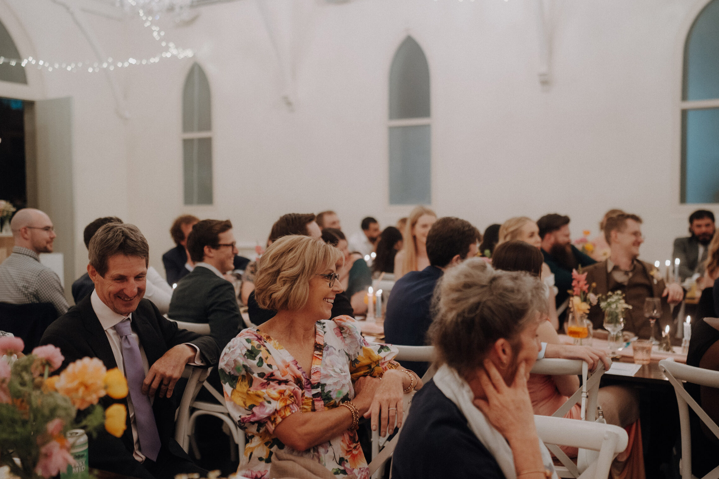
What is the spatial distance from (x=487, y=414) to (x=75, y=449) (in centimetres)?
95

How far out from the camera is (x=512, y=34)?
23.6ft

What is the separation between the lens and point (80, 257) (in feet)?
27.6

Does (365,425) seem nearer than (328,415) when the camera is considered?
No

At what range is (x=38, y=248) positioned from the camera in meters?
4.13

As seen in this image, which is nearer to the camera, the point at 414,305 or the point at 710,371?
the point at 710,371

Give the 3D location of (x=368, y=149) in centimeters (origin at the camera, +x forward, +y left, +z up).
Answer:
(816, -12, 123)

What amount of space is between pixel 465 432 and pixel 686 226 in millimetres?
6262

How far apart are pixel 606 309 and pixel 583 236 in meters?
3.74

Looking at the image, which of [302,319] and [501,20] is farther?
[501,20]

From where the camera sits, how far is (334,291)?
2.10 metres

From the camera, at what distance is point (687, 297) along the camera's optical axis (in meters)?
5.08

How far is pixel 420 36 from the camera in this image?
25.4 feet

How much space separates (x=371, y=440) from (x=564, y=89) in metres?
5.25

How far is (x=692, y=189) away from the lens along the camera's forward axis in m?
6.64

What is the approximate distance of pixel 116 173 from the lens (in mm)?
9559

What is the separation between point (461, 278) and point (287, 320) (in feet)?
2.49

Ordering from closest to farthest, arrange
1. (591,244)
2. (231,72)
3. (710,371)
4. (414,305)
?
(710,371)
(414,305)
(591,244)
(231,72)

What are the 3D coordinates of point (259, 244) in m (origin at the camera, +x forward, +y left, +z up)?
(8.83, 1.47, -0.08)

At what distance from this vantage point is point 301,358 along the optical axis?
6.52ft

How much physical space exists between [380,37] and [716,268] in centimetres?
524

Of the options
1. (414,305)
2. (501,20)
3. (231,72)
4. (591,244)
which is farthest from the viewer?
(231,72)

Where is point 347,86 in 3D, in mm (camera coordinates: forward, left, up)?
(8206, 170, 2099)
